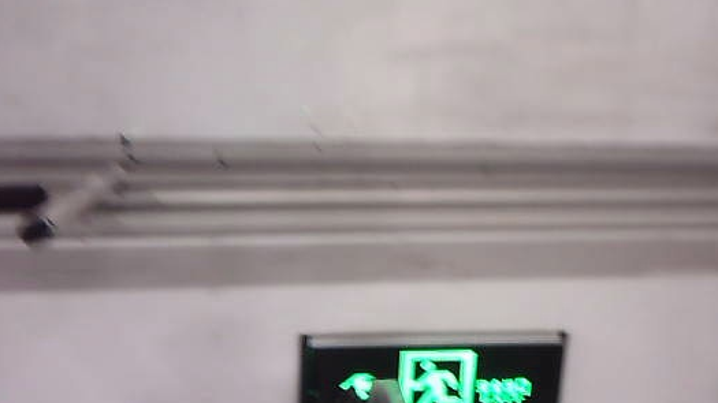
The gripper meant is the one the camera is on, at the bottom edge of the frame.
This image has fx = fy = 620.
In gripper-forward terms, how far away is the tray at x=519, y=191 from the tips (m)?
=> 0.340 m
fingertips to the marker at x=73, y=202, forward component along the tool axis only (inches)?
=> 9.2 in
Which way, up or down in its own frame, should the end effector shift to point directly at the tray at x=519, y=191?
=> Down
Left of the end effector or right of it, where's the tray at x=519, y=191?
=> Right
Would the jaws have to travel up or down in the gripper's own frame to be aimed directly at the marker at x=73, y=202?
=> Down
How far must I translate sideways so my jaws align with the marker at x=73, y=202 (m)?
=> Left: 0.199 m
